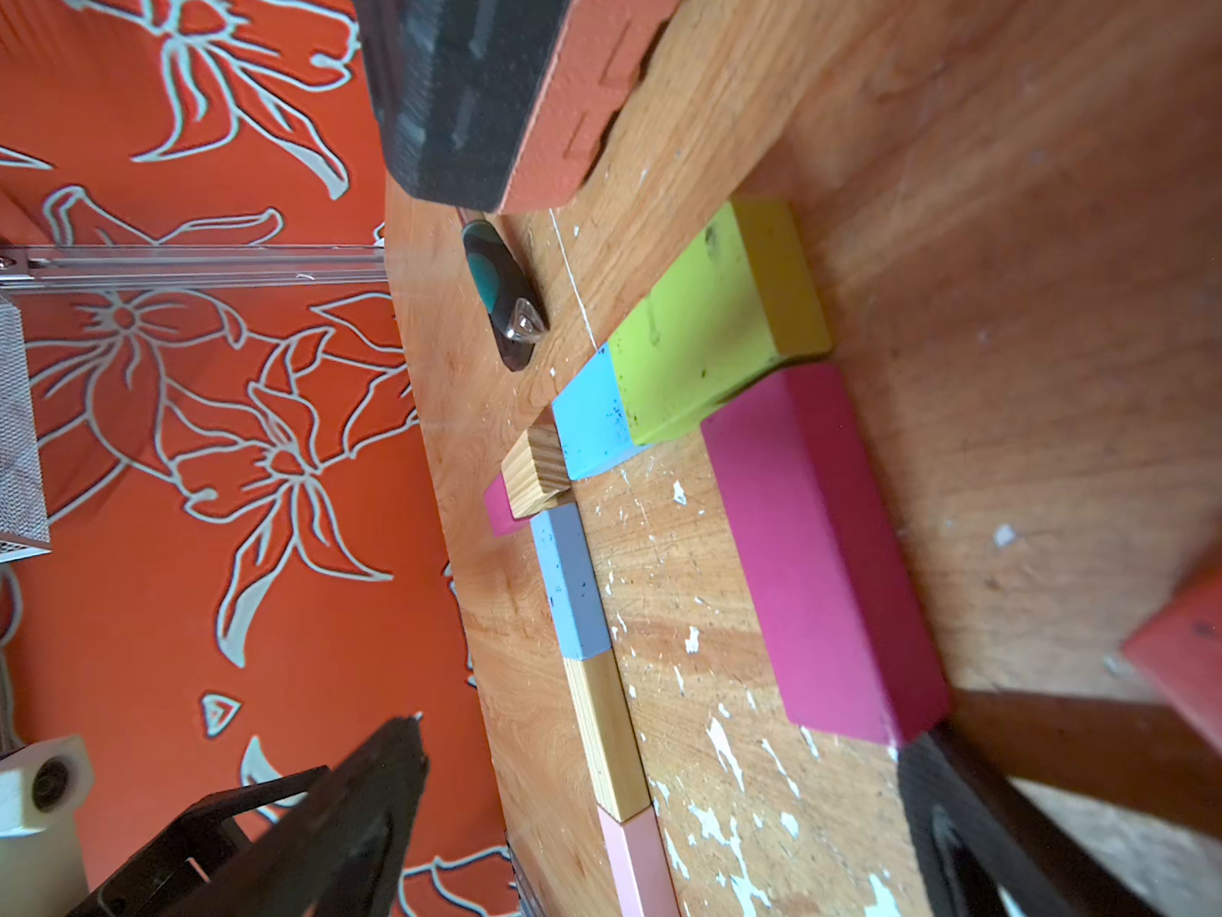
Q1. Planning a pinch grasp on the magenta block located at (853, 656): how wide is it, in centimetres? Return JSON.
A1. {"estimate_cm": 3.0}

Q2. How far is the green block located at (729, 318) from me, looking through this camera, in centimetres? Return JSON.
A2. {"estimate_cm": 10.0}

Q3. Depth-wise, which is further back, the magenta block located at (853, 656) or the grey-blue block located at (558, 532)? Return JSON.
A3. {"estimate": "grey-blue block"}

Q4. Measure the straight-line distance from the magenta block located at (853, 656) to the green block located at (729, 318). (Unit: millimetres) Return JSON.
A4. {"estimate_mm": 60}

